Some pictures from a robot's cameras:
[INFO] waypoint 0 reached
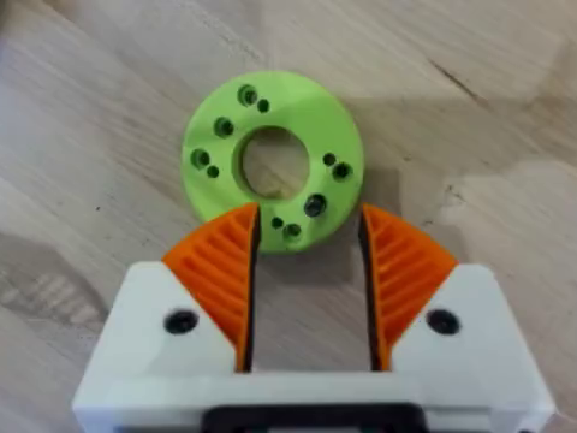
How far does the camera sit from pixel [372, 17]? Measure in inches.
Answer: I'd say 8.4 inches.
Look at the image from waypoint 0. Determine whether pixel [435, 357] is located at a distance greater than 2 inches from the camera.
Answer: Yes.
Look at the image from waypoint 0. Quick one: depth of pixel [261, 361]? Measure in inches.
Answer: Roughly 9.8 inches.
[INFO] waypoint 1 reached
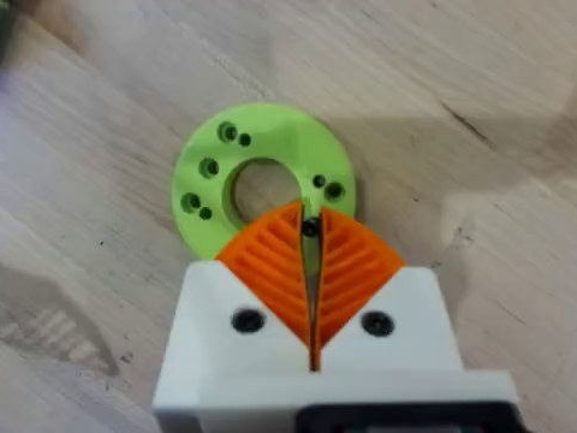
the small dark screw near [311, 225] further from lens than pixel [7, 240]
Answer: No.
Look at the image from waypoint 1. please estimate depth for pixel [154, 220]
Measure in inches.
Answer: It's 9.2 inches away.
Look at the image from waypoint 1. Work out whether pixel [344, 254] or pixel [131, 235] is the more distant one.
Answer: I think pixel [131, 235].
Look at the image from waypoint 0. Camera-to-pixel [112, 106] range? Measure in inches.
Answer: About 9.2 inches from the camera.
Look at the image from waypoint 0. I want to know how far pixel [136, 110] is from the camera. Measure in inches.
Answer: Its depth is about 9.1 inches.
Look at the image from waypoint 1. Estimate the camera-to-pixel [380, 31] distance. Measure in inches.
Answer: Estimated at 8.4 inches.
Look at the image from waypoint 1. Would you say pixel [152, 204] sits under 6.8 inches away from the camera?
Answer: No.
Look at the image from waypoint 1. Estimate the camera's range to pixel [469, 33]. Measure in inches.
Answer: Roughly 8.2 inches from the viewpoint.
